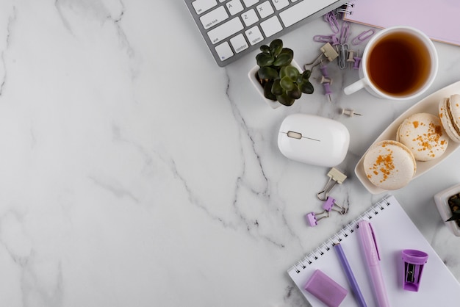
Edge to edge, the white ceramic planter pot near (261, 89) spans 0.055 m.
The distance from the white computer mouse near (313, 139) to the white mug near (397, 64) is 0.126 m.
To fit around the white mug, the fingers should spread 0.081 m.
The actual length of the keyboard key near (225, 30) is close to 0.039 m.
